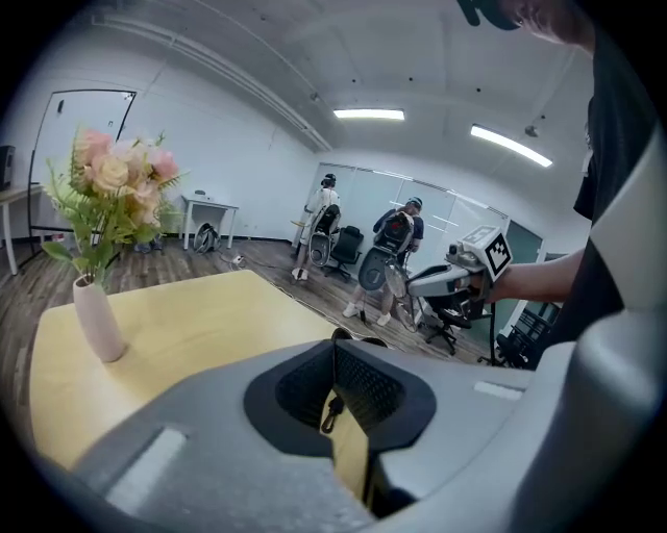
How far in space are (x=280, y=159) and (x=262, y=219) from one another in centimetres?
148.9

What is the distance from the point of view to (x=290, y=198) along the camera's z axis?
3873mm

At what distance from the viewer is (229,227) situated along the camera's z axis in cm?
290.8

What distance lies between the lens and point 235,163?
2454 mm

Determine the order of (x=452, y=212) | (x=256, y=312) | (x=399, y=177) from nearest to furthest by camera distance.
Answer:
(x=256, y=312) < (x=452, y=212) < (x=399, y=177)

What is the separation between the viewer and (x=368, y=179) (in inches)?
131.14

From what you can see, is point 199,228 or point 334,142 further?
point 334,142

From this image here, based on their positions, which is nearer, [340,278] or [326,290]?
[326,290]

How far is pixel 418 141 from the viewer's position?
8.928 ft

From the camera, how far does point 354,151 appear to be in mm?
3438

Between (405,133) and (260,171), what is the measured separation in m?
3.41

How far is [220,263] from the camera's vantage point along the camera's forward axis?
1.94m

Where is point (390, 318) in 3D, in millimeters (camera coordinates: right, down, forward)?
(868, 825, 2228)

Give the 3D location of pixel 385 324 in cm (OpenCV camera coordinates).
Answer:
(71.2, 83.0, 200.6)

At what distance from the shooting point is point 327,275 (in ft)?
10.07

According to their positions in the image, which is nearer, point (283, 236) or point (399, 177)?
point (399, 177)

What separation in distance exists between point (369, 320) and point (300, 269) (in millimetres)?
1298

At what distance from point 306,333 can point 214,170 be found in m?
3.34

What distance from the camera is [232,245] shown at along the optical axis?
2.75 metres

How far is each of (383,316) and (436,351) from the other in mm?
874

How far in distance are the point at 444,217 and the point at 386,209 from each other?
1.21 meters

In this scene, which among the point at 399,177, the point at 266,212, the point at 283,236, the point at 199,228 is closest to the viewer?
the point at 199,228

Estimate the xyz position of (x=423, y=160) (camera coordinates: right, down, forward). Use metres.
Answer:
(1.948, -2.216, 2.743)
